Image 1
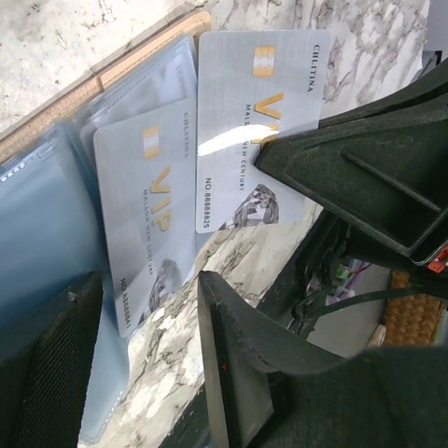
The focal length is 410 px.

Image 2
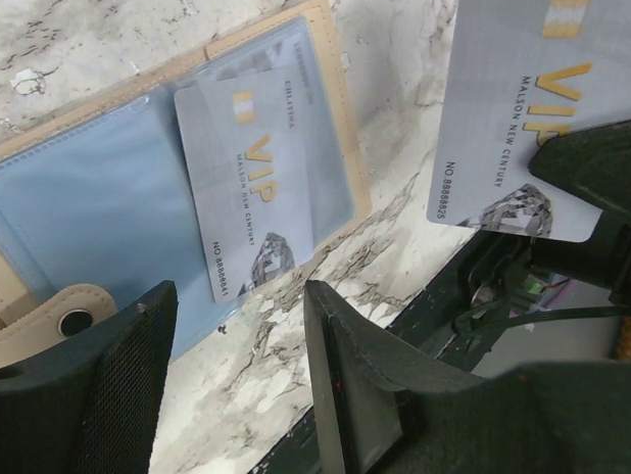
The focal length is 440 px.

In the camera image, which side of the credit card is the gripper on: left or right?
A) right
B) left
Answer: B
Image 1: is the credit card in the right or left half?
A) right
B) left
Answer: B
